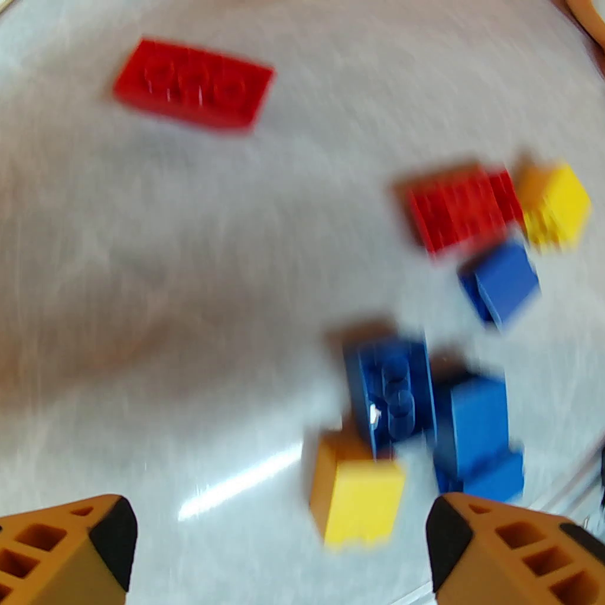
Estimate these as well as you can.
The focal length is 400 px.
Query: Judging by the camera view, is the dark blue brick at (390, 389) farther away than 10 cm from the gripper's fingertips, straight-line?
(A) No
(B) Yes
Result: (A)
Query: Do the gripper's fingertips sit more than 10 cm away from the yellow brick at (360, 490), measured in a straight line?
(A) Yes
(B) No
Result: (B)
